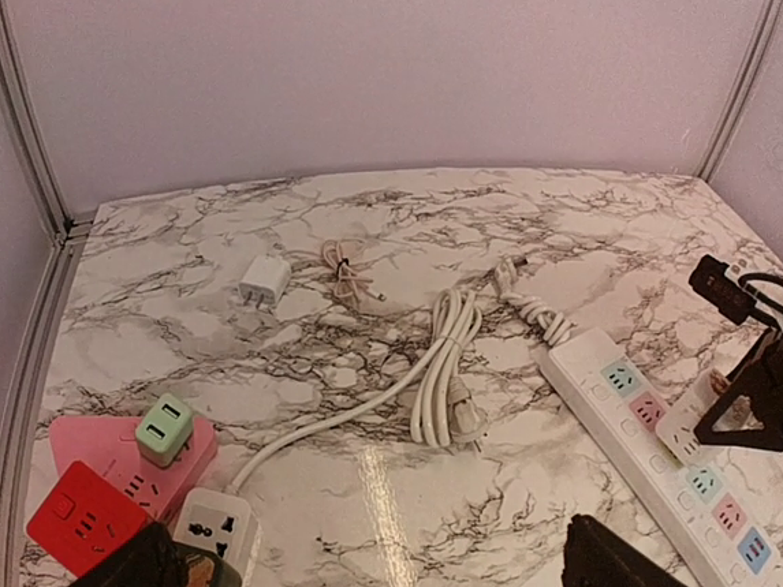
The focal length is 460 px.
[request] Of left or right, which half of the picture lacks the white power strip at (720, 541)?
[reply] Left.
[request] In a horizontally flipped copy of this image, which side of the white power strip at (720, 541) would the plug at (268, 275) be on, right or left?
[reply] Right.
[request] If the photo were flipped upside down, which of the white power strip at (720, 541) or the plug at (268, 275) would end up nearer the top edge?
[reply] The white power strip.
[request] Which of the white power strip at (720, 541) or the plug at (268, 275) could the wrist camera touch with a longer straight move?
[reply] The plug.
